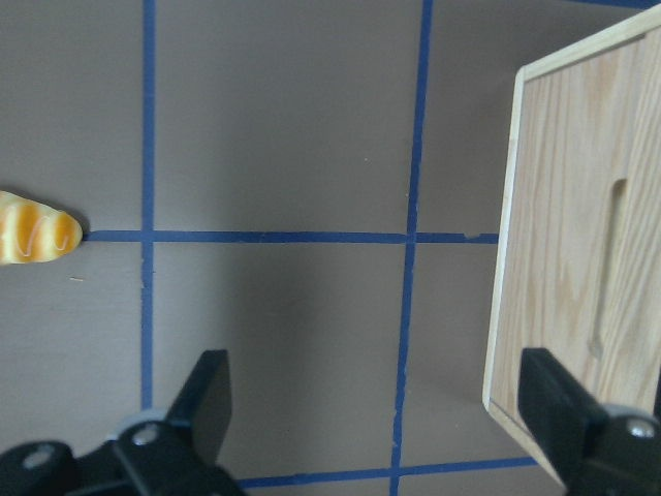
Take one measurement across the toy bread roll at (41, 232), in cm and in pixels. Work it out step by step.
Physical span: about 4.2 cm
Endpoints: (41, 204), (41, 261)
Span in pixels = 261 - 204 = 57 px
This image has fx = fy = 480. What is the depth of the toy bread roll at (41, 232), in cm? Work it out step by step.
Distance = focal length * physical span / span in pixels = 480 * 4.2 / 57 = 35.4 cm
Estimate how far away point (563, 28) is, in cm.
41.3
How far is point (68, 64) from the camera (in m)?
0.358
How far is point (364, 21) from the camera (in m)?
0.388
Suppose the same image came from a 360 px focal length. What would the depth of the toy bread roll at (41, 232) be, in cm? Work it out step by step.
Distance = focal length * physical span / span in pixels = 360 * 4.2 / 57 = 26.5 cm
